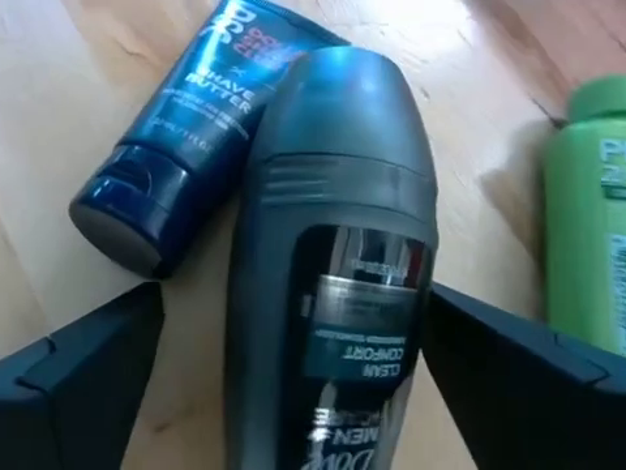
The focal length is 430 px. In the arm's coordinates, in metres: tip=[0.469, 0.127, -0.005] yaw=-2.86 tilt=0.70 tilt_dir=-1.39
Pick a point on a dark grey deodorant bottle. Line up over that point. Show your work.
Dark grey deodorant bottle: pixel (342, 261)
Where the gripper would land: (297, 307)
Gap right in the picture ≈ 0.002 m
Gap up in the picture ≈ 0.001 m
Picture right, in the arm's axes = (cos(yaw), sin(yaw)) = (cos(-2.86), sin(-2.86)) = (-0.961, -0.278)
Picture up, in the arm's axes = (-sin(yaw), cos(yaw)) = (0.278, -0.961)
Move = gap right × picture right + gap up × picture up = 0.002 × (-0.961, -0.278) + 0.001 × (0.278, -0.961) = (-0.002, -0.002) m
Target = tip + move = (0.469, 0.127) + (-0.002, -0.002) = (0.467, 0.125) m
Length of the move = √((-0.002)² + (-0.002)²) = 0.003 m
Already lined up (within 0.02 m)? 0.003 < 0.02, so yes
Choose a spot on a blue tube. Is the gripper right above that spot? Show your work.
Blue tube: pixel (191, 131)
Where the gripper would land: (297, 307)
Gap right in the picture ≈ -0.027 m
Gap up in the picture ≈ 0.037 m
Picture right, in the arm's axes = (cos(yaw), sin(yaw)) = (cos(-2.86), sin(-2.86)) = (-0.961, -0.278)
Picture up, in the arm's axes = (-sin(yaw), cos(yaw)) = (0.278, -0.961)
Move = gap right × picture right + gap up × picture up = -0.027 × (-0.961, -0.278) + 0.037 × (0.278, -0.961) = (0.036, -0.028) m
Target = tip + move = (0.469, 0.127) + (0.036, -0.028) = (0.505, 0.099) m
Length of the move = √(0.036² + (-0.028)²) = 0.046 m
Lined up (within 0.02 m)? 0.046 ≥ 0.02, so no
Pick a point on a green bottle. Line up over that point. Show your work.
Green bottle: pixel (609, 196)
Where the gripper would land: (297, 307)
Gap right in the picture ≈ 0.083 m
Gap up in the picture ≈ 0.028 m
Picture right, in the arm's axes = (cos(yaw), sin(yaw)) = (cos(-2.86), sin(-2.86)) = (-0.961, -0.278)
Picture up, in the arm's axes = (-sin(yaw), cos(yaw)) = (0.278, -0.961)
Move = gap right × picture right + gap up × picture up = 0.083 × (-0.961, -0.278) + 0.028 × (0.278, -0.961) = (-0.072, -0.050) m
Target = tip + move = (0.469, 0.127) + (-0.072, -0.050) = (0.397, 0.077) m
Length of the move = √((-0.072)² + (-0.050)²) = 0.088 m
Already lined up (within 0.02 m)? 0.088 ≥ 0.02, so no
